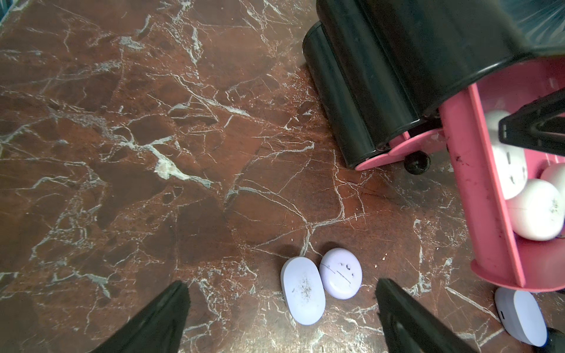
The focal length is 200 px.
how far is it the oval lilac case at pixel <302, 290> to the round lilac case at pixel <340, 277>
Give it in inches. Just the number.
1.8

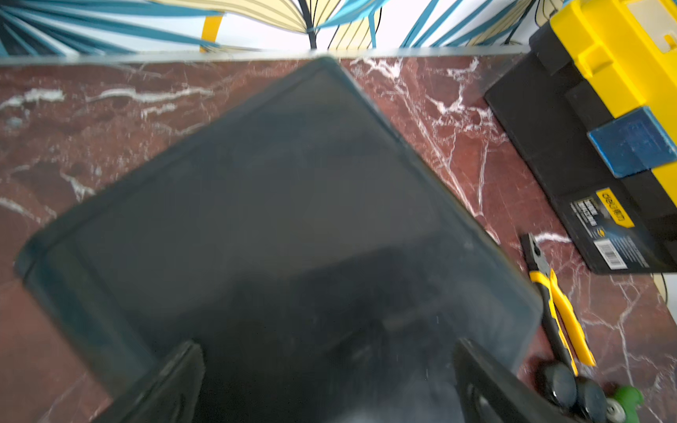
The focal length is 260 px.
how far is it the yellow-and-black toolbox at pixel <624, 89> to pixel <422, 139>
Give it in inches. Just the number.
8.9

